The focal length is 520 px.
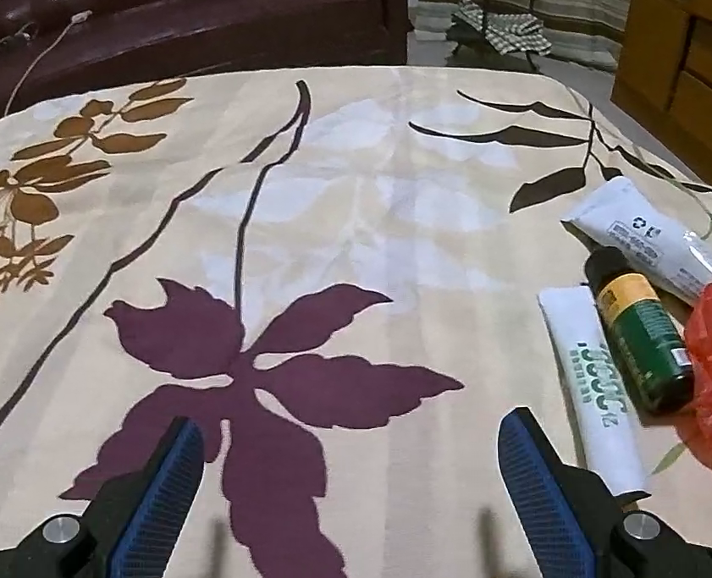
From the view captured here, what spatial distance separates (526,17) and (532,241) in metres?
1.89

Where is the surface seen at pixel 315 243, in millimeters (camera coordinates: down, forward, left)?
(-19, 219, 17)

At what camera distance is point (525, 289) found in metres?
0.20

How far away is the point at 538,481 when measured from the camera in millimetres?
87

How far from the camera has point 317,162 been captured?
28.4 centimetres

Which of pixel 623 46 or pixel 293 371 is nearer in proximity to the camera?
pixel 293 371

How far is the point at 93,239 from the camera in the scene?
22.7 cm

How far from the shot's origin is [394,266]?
0.21m

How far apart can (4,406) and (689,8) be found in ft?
5.70

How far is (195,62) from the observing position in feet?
4.57

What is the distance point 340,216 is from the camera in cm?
23.3

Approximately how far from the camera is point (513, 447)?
4.05 inches

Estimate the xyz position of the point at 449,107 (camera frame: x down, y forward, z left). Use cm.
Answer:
(-12.9, 35.0, -6.6)

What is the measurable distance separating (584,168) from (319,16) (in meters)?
1.48

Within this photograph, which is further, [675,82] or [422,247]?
[675,82]

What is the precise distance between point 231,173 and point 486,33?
5.853 ft

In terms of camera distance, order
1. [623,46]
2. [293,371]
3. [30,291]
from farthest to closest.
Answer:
[623,46] → [30,291] → [293,371]

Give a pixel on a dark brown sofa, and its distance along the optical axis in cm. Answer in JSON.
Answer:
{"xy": [139, 4], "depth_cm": 154.7}
